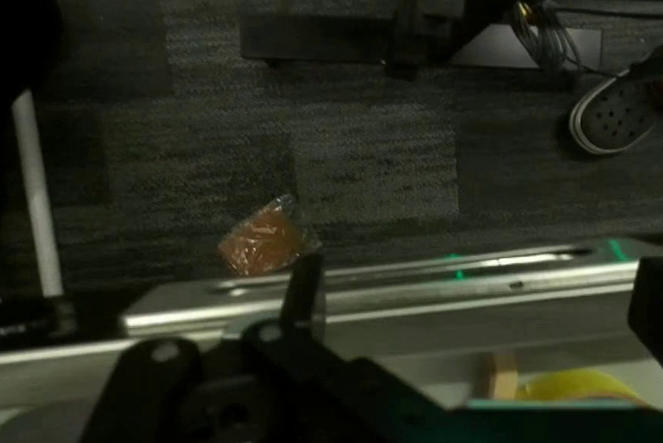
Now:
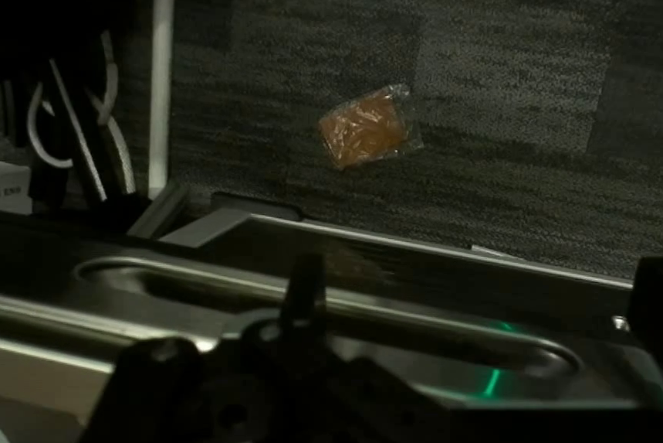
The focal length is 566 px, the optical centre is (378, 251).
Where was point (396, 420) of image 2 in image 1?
on the gripper
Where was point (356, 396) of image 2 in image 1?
on the gripper
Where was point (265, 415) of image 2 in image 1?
on the gripper
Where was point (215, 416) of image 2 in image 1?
on the gripper
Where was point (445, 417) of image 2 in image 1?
on the gripper
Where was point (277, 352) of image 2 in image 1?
on the gripper
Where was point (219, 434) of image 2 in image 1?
on the gripper
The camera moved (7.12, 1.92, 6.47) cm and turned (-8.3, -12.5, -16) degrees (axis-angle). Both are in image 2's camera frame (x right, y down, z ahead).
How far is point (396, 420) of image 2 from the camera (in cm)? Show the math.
Same point in image 1: it moves with the camera, so can't triangulate
Depth ≈ 8.3 cm
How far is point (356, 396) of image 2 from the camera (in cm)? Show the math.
Same point in image 1: it moves with the camera, so can't triangulate
Depth ≈ 8.7 cm
